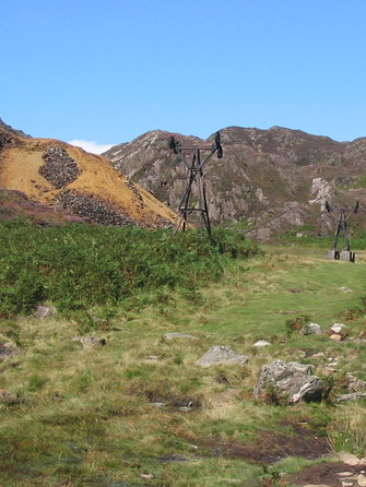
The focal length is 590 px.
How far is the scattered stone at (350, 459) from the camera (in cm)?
853.9
